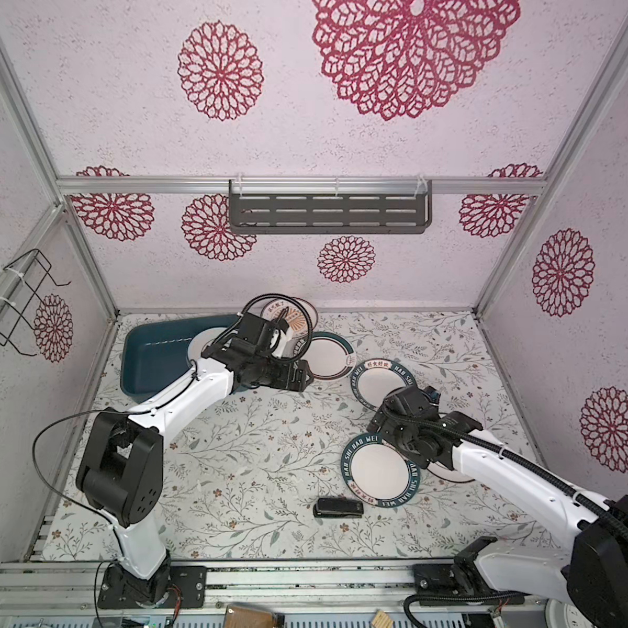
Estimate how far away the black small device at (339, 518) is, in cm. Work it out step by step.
Physical size ≈ 9.4 cm
Edge pixels: (317, 518), (361, 518)
Size in pixels = 361 - 317 = 44 px
Focal length ≈ 390 px
Depth = focal length × physical size / size in pixels = 390 × 9.4 / 44 = 83.3 cm
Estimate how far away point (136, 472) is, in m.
0.47
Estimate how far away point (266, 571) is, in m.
0.78
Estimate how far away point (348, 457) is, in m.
0.92
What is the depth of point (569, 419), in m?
0.92
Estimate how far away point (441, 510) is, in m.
0.85
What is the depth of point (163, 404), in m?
0.52
